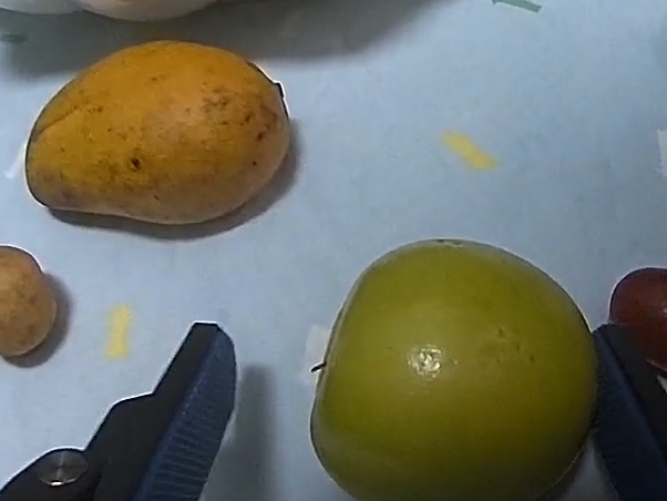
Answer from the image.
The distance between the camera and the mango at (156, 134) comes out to 145 mm.
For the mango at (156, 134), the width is 44 mm.
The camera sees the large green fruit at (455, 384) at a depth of 90 mm.
